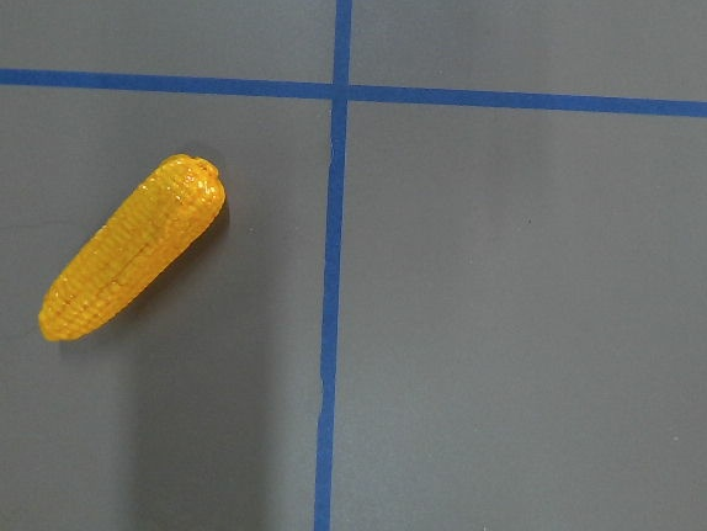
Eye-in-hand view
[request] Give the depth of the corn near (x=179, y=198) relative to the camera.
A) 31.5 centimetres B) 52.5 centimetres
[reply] A) 31.5 centimetres
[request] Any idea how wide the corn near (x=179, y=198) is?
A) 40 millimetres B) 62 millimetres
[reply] A) 40 millimetres
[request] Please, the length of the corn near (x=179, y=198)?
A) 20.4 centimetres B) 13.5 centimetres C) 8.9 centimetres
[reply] B) 13.5 centimetres
